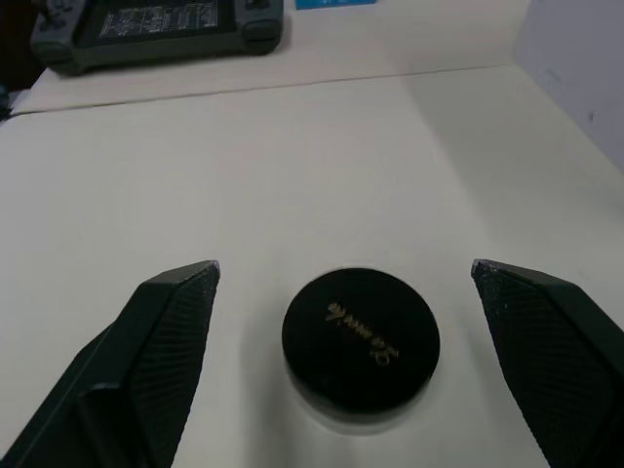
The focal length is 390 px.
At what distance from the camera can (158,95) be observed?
27.4 centimetres

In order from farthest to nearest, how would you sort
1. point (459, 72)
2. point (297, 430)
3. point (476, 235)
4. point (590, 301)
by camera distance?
point (459, 72), point (476, 235), point (297, 430), point (590, 301)

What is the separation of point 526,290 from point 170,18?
333 mm

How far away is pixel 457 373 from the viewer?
12.0 cm

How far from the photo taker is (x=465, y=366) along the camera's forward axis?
0.121 meters

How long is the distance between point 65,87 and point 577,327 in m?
0.349

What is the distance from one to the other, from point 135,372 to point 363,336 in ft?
0.252

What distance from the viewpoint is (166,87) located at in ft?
0.921

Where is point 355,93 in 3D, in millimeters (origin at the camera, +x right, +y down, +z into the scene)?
(30, -93, 258)

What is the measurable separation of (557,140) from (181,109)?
23.1 centimetres

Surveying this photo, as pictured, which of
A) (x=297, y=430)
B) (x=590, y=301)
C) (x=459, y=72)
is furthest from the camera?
(x=459, y=72)

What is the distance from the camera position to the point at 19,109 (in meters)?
0.274

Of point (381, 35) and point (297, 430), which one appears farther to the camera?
point (381, 35)

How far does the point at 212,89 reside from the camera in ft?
0.898

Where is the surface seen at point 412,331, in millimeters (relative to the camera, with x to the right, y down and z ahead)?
(32, 31, 120)

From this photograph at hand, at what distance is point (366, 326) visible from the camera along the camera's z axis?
0.403 feet

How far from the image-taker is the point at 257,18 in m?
0.283

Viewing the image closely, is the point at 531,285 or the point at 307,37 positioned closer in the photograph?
the point at 531,285

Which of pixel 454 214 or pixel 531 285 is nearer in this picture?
pixel 531 285

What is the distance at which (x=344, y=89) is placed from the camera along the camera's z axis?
0.262 m

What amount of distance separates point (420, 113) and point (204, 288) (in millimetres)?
193

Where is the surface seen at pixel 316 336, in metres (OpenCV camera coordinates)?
(0.002, 0.033, 0.123)

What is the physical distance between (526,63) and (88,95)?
318 mm
